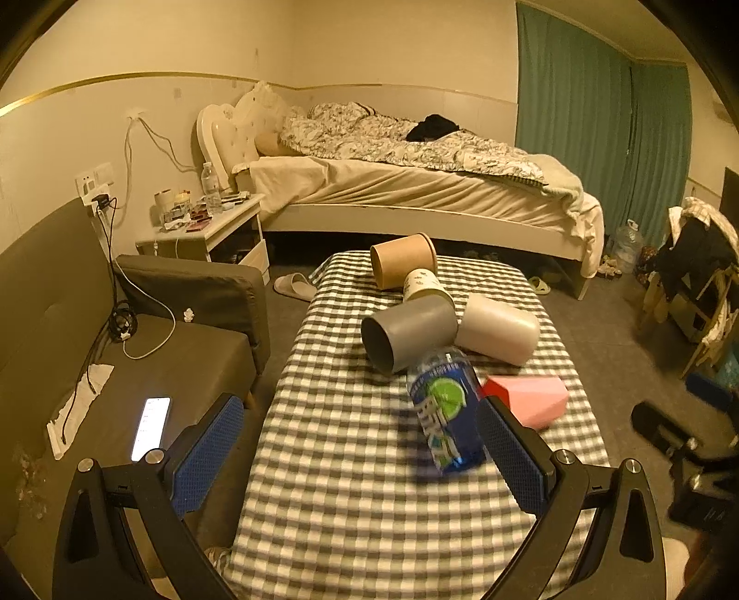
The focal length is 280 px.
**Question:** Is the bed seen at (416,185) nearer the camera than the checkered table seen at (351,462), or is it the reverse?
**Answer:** That would be the checkered table.

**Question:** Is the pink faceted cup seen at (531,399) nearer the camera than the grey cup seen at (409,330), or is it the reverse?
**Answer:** That would be the pink faceted cup.

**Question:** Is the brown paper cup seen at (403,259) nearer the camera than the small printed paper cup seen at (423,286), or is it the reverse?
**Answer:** That would be the small printed paper cup.

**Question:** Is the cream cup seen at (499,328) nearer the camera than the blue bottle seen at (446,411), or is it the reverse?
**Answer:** That would be the blue bottle.

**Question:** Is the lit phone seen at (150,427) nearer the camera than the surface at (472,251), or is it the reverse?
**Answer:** That would be the lit phone seen at (150,427).

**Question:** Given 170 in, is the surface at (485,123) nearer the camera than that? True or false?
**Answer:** true

